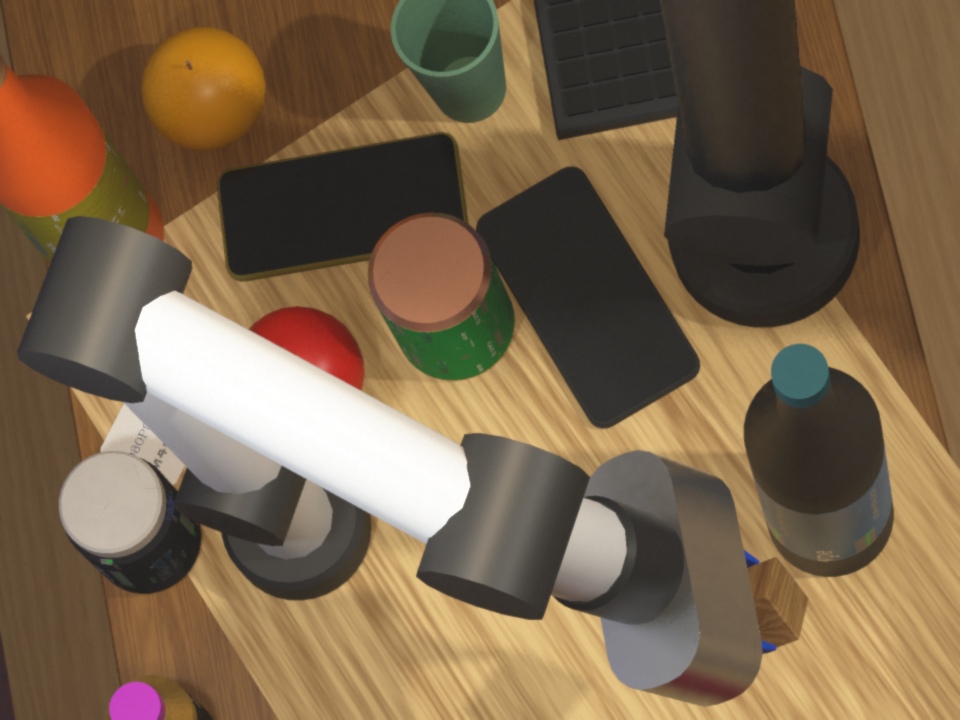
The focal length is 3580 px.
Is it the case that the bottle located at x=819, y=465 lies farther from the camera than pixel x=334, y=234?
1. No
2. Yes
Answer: 1.
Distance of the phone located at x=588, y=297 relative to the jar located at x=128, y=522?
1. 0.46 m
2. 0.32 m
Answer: 2.
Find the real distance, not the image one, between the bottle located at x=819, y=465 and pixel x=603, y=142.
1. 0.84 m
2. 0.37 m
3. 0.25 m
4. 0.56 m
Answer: 2.
